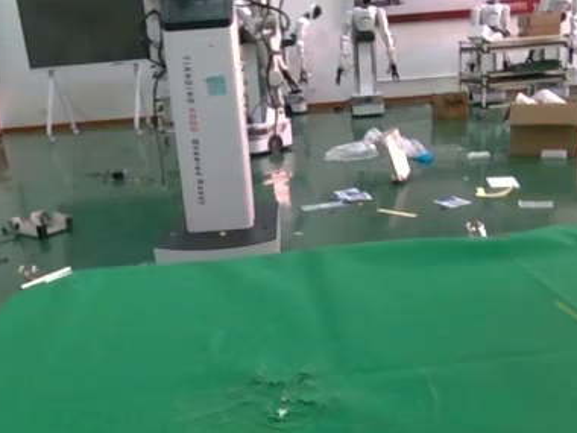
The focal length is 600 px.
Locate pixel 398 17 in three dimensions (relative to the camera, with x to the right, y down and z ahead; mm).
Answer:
(1157, -2086, 6329)

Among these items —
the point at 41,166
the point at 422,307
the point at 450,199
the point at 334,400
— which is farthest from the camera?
the point at 41,166

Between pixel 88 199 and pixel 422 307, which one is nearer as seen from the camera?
pixel 422 307

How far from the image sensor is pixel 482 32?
19.024 ft

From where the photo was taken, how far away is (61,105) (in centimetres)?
661.5

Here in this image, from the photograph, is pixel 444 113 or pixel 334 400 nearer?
pixel 334 400

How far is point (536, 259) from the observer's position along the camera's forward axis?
2.344 ft

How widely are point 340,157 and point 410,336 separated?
4.078 metres

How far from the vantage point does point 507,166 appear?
4.177m

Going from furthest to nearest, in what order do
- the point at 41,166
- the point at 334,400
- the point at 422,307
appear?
the point at 41,166, the point at 422,307, the point at 334,400

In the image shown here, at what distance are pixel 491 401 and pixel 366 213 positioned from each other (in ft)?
10.065

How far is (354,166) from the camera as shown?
4.550m

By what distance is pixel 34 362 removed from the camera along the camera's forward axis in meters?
0.567

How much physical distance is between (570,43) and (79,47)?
4.862 m

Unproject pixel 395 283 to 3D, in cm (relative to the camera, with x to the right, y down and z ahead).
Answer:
(12.2, 7.6, 67.7)

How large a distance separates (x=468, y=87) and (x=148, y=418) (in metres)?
6.130

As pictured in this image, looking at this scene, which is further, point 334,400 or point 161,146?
point 161,146

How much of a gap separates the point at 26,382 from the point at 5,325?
0.133 m

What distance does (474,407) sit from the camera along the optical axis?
45.6cm

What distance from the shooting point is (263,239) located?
2.400 m

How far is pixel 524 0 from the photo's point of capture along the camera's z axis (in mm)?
6123

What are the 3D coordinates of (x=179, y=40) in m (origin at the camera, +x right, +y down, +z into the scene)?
(-0.395, -0.640, 2.192)

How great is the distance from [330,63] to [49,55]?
297.5cm
